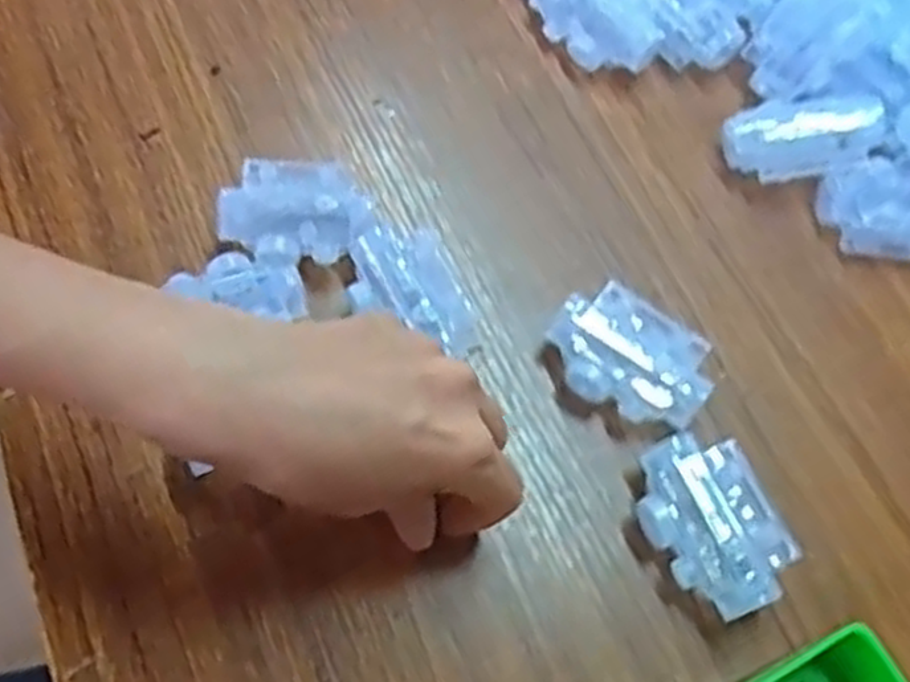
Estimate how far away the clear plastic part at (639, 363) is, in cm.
41.6
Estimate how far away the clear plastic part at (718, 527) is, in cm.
38.2
